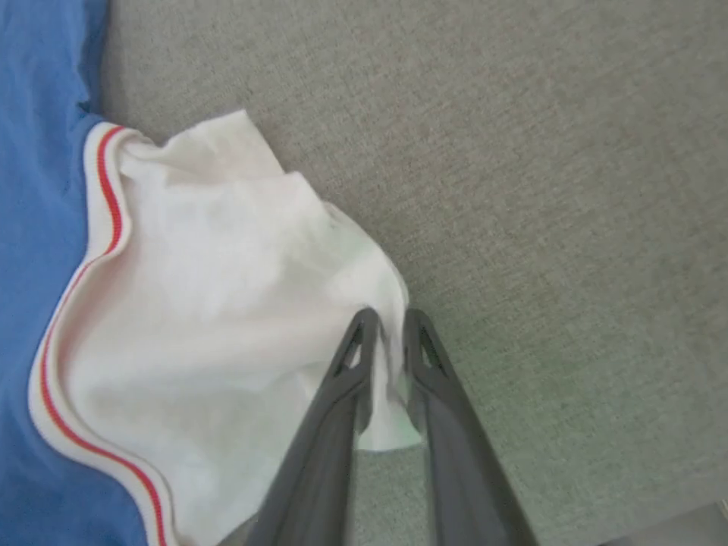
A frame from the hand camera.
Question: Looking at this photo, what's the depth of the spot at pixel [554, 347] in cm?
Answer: ~11.2 centimeters

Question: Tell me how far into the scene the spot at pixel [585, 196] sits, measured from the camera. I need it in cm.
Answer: ~10.9 centimeters

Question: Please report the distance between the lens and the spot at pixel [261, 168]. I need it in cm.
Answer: ~13.5 centimeters

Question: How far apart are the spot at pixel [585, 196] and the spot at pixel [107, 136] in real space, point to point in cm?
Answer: ~16.0 centimeters

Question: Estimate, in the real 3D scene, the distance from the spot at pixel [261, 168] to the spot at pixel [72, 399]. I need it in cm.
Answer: ~9.4 centimeters

